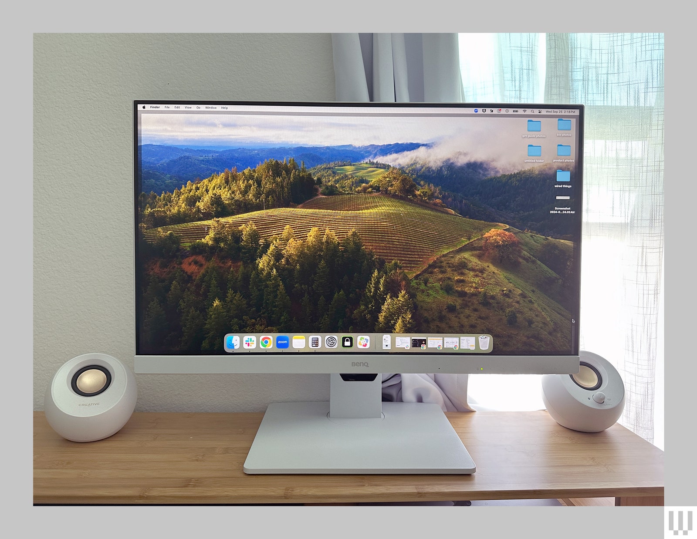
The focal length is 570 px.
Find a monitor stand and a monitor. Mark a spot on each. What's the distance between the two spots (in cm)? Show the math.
Monitor stand: pixel (357, 434), depth ≈ 77.5 cm
Monitor: pixel (356, 260), depth ≈ 75.5 cm
Offset across the image ≈ 23.9 cm
Depth offset = 77.5 − 75.5 = 2.0 cm
Distance = √(offset across the image² + depth offset²) = √(23.9² + 2.0²) = 24.0 cm
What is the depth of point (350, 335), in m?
0.760
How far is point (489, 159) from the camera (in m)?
0.758
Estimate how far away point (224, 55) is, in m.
0.894
